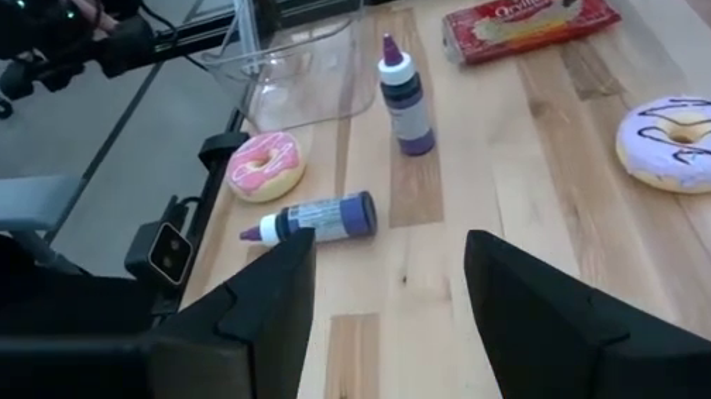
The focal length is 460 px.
Do the gripper's fingertips sit more than 0.1 meters away from the white cap @ (268, 222), measured in a straight line? Answer: yes
Straight-line check: does the small bottle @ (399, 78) lie within 0.1 meters of the fingertips? Answer: no
